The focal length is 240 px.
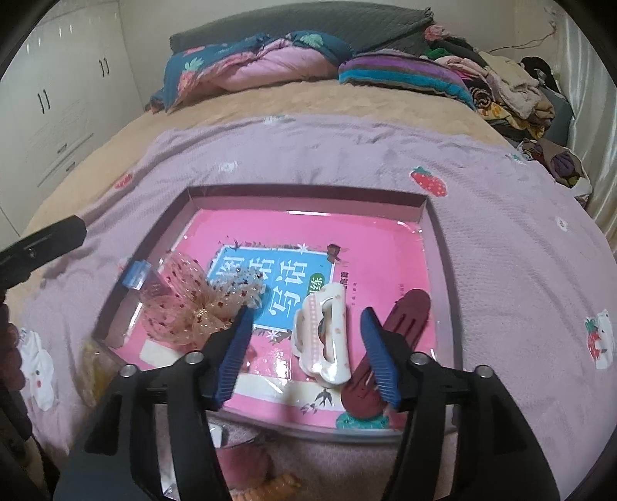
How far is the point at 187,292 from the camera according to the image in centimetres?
18.2

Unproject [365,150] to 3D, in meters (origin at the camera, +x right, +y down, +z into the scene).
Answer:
(0.099, -0.172, 0.363)

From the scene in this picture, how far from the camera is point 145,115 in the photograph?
1118mm

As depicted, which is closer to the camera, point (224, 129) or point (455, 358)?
point (455, 358)

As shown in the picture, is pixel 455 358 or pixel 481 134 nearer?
pixel 455 358

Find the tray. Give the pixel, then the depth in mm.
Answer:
(301, 196), 266 mm

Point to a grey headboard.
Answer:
(308,24)

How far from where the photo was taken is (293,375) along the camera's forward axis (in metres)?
0.16

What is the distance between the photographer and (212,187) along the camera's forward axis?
0.913ft

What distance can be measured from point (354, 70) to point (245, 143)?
750 mm

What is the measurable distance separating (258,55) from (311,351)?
4.204 ft

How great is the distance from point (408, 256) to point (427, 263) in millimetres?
21

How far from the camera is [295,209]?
277 millimetres

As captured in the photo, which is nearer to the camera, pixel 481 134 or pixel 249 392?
pixel 249 392

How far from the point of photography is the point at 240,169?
34.7cm

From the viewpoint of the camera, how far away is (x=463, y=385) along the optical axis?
6.0 centimetres

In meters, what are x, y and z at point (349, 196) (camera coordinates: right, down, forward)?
(0.048, -0.063, 0.254)

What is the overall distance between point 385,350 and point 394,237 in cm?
18.1

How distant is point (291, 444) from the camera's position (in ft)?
0.41
